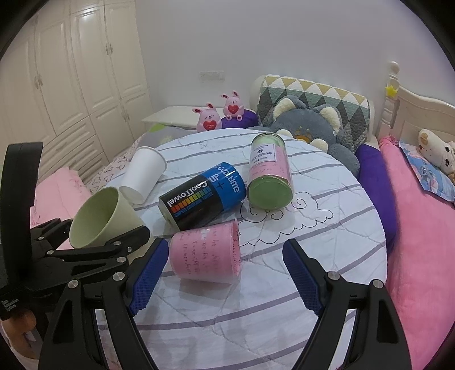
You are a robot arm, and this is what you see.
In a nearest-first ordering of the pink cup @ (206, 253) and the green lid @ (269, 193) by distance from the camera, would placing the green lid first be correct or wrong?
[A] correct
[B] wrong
[B] wrong

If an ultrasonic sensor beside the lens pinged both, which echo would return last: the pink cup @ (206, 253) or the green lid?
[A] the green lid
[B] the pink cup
[A] the green lid

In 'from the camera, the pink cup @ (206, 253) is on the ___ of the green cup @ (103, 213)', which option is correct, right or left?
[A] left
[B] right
[B] right

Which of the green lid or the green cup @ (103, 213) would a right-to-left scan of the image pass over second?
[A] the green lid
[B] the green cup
[B] the green cup

